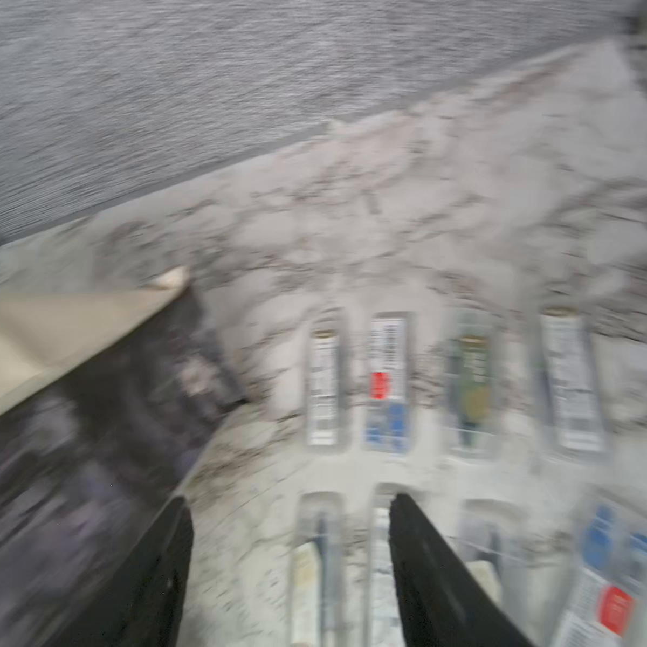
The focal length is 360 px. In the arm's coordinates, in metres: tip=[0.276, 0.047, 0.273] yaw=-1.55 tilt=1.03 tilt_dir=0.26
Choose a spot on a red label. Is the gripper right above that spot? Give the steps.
Red label: at (617, 603)
Spot straight below the gripper: (404, 535)
Error right in the image ≈ 0.132 m
Error up in the image ≈ -0.036 m
Image right, in the arm's axes = (cos(yaw), sin(yaw)) = (cos(-1.55), sin(-1.55)) = (0.021, -1.000)
Image up, in the arm's axes = (-sin(yaw), cos(yaw)) = (1.000, 0.021)
Move = error right × image right + error up × image up = 0.132 × (0.021, -1.000) + (-0.036) × (1.000, 0.021) = (-0.033, -0.133) m
Target = tip + move = (0.276, 0.047) + (-0.033, -0.133) = (0.243, -0.086) m
Length of the move = √((-0.033)² + (-0.133)²) = 0.137 m
Lined up (within 0.02 m)? 0.137 ≥ 0.02, so no
